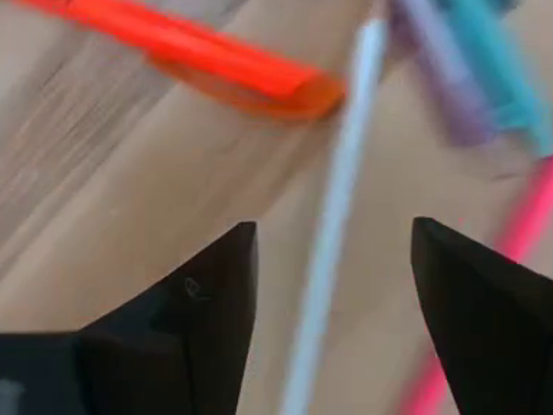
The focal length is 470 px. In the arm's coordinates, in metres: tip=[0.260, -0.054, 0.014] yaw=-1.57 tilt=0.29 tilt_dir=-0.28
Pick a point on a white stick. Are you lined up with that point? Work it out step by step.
White stick: at (340, 169)
Where the gripper would land: (317, 218)
Gap right in the picture ≈ 0.007 m
Gap up in the picture ≈ 0.014 m
Picture right, in the arm's axes = (cos(yaw), sin(yaw)) = (cos(-1.57), sin(-1.57)) = (0.001, -1.000)
Picture up, in the arm's axes = (-sin(yaw), cos(yaw)) = (1.000, 0.001)
Move = gap right × picture right + gap up × picture up = 0.007 × (0.001, -1.000) + 0.014 × (1.000, 0.001) = (0.014, -0.007) m
Goal = tip + move = (0.260, -0.054) + (0.014, -0.007) = (0.274, -0.061) m
Length of the move = √(0.014² + (-0.007)²) = 0.016 m
Lined up (within 0.02 m)? 0.016 < 0.02, so yes
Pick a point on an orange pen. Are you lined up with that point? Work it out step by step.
Orange pen: at (96, 9)
Where the gripper would land: (317, 218)
Gap right in the picture ≈ -0.058 m
Gap up in the picture ≈ 0.057 m
Picture right, in the arm's axes = (cos(yaw), sin(yaw)) = (cos(-1.57), sin(-1.57)) = (0.001, -1.000)
Picture up, in the arm's axes = (-sin(yaw), cos(yaw)) = (1.000, 0.001)
Move = gap right × picture right + gap up × picture up = -0.058 × (0.001, -1.000) + 0.057 × (1.000, 0.001) = (0.057, 0.058) m
Goal = tip + move = (0.260, -0.054) + (0.057, 0.058) = (0.317, 0.004) m
Length of the move = √(0.057² + 0.058²) = 0.081 m
Lined up (within 0.02 m)? 0.081 ≥ 0.02, so no
